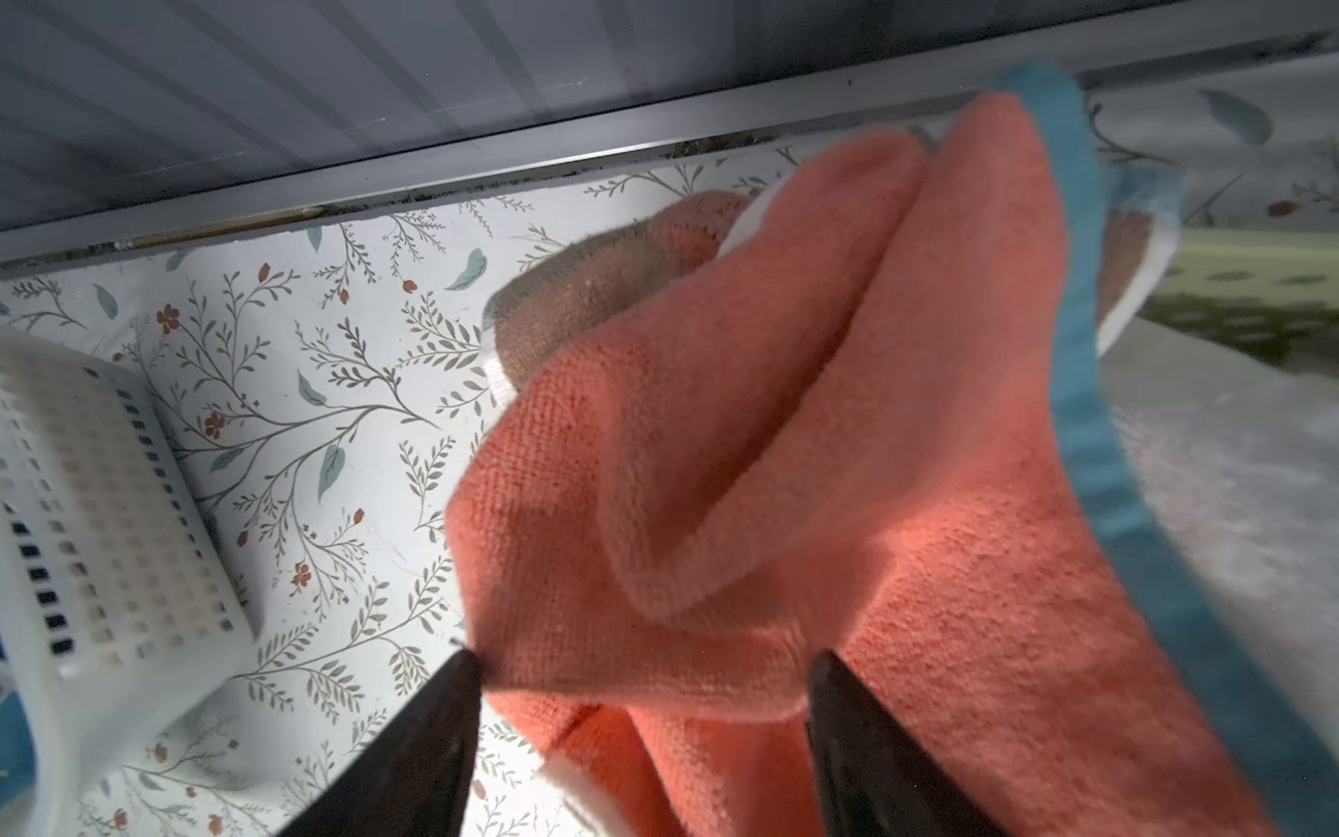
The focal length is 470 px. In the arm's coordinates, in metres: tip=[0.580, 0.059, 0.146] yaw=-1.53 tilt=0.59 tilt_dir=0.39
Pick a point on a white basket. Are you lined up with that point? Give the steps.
White basket: at (123, 623)
Spot straight below the gripper: (642, 676)
Gap right in the image ≈ -0.275 m
Gap up in the image ≈ -0.033 m (measured parallel to the ground, though from here the point appears above the landing spot)
Image right, in the arm's axes = (cos(yaw), sin(yaw)) = (cos(-1.53), sin(-1.53)) = (0.041, -0.999)
Image up, in the arm's axes = (-sin(yaw), cos(yaw)) = (0.999, 0.041)
Move = gap right * image right + gap up * image up = -0.275 * (0.041, -0.999) + (-0.033) * (0.999, 0.041) = (-0.044, 0.273) m
New position = tip + move = (0.580, 0.059) + (-0.044, 0.273) = (0.536, 0.332) m
Length of the move = sqrt((-0.044)^2 + 0.273^2) = 0.277 m
Lined up (within 0.02 m)? 0.277 >= 0.02, so no
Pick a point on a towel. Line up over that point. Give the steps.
Towel: at (816, 457)
Spot straight below the gripper: (642, 676)
Gap right in the image ≈ 0.034 m
Gap up in the image ≈ 0.042 m
Image right, in the arm's axes = (cos(yaw), sin(yaw)) = (cos(-1.53), sin(-1.53)) = (0.041, -0.999)
Image up, in the arm's axes = (-sin(yaw), cos(yaw)) = (0.999, 0.041)
Move = gap right * image right + gap up * image up = 0.034 * (0.041, -0.999) + 0.042 * (0.999, 0.041) = (0.043, -0.032) m
New position = tip + move = (0.580, 0.059) + (0.043, -0.032) = (0.623, 0.027) m
Length of the move = sqrt(0.043^2 + (-0.032)^2) = 0.054 m
Already lined up (within 0.02 m)? 0.054 >= 0.02, so no
